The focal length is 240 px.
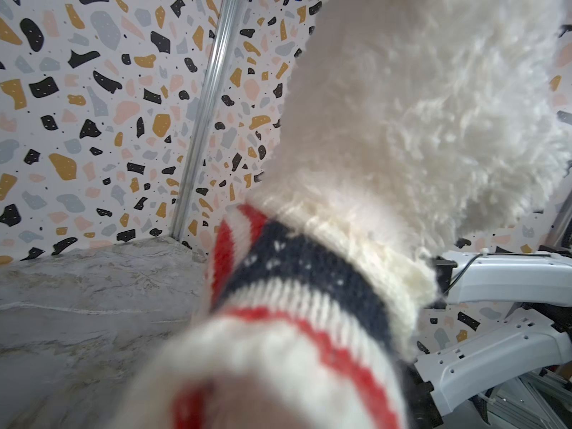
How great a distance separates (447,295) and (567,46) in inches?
26.40

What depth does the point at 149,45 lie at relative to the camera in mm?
629

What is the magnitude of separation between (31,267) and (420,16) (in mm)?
717

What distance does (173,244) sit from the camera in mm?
792

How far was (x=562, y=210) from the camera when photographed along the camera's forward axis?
54.7 centimetres

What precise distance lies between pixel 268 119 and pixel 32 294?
2.205ft

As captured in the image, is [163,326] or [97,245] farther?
[97,245]

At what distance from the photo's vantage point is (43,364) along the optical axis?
34.7cm

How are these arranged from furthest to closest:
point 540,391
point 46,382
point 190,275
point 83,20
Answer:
point 540,391, point 190,275, point 83,20, point 46,382

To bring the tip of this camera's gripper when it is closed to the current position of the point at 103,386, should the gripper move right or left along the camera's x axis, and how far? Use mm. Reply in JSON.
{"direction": "left", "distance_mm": 259}

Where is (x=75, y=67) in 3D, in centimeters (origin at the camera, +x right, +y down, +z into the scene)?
(-41.7, -27.2, 52.2)

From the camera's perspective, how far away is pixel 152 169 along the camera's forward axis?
29.27 inches

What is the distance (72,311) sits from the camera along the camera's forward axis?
1.456 feet

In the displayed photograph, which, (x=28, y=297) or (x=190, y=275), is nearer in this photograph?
(x=28, y=297)

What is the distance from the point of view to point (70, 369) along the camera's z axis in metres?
0.353

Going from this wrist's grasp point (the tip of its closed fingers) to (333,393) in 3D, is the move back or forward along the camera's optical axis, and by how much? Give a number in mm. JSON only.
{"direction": "back", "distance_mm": 37}

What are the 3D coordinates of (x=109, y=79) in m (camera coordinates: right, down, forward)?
(-0.390, -0.279, 0.579)

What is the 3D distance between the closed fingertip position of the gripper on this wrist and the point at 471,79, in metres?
0.113

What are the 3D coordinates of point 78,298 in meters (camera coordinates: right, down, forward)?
(-0.392, 0.150, 0.475)

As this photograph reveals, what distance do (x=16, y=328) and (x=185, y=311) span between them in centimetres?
24.5

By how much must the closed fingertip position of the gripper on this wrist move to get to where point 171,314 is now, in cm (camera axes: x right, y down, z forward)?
(-24.4, 14.2, 42.2)

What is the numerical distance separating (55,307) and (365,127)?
1.930 ft

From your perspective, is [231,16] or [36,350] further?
[231,16]

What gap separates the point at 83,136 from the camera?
569 millimetres

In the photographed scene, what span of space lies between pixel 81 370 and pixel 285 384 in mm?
456

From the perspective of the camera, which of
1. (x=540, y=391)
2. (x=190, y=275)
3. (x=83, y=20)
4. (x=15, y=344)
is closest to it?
(x=15, y=344)

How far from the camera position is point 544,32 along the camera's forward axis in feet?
0.257
